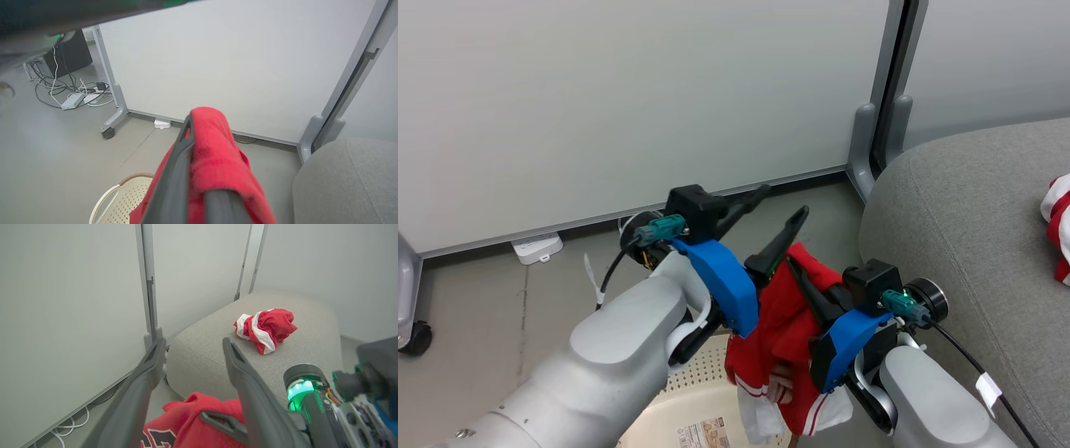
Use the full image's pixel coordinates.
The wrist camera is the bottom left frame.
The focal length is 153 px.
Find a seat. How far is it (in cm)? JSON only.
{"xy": [202, 357], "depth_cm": 48.5}
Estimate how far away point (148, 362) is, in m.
0.082
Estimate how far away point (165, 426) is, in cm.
14.1
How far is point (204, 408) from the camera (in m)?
0.122
